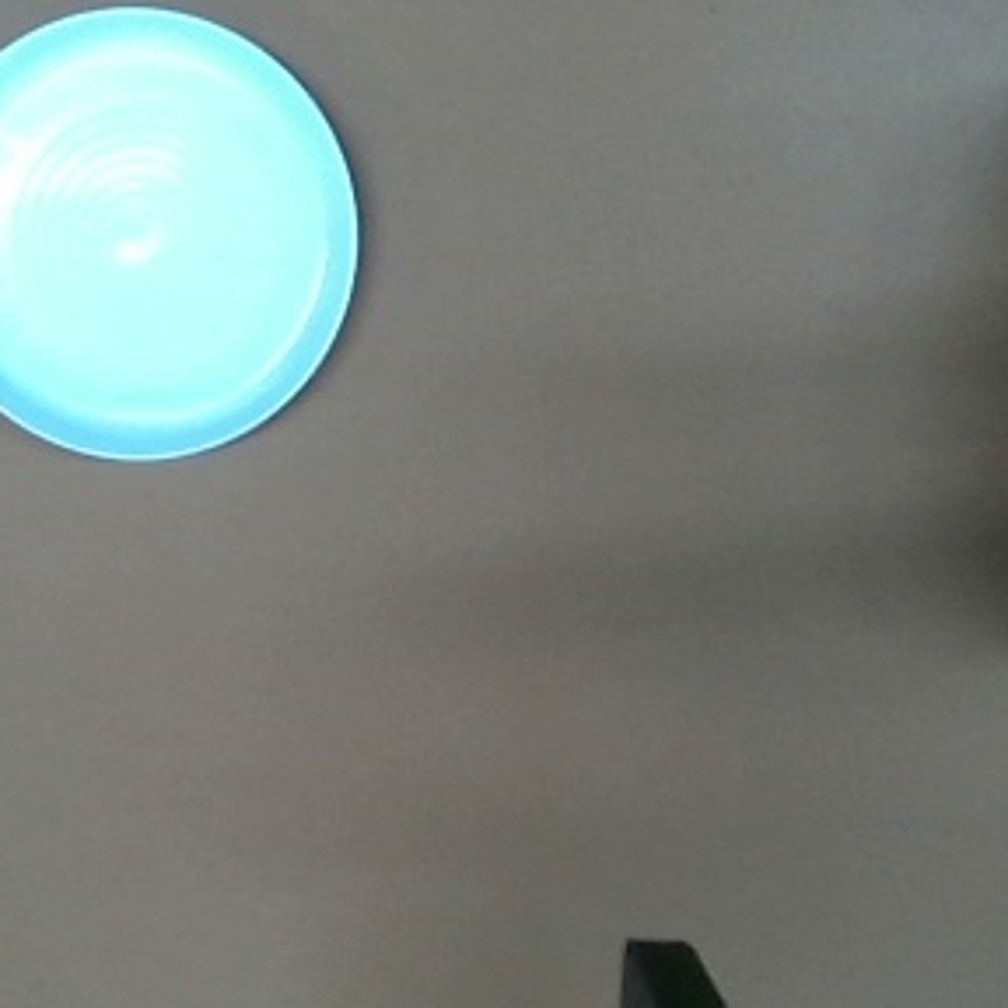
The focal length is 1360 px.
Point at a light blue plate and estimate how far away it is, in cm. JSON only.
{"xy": [134, 208], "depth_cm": 57.7}
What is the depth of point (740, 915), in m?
0.635
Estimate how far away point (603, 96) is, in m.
0.570
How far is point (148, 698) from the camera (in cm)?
62.0
